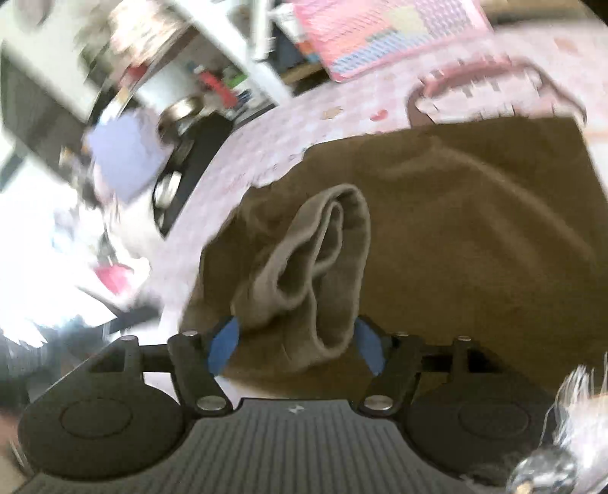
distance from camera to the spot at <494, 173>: 16.0 cm
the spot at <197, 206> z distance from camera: 52.8 cm
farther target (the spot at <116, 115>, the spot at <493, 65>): the spot at <116, 115>
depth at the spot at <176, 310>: 37.0 cm
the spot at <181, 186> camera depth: 58.4 cm
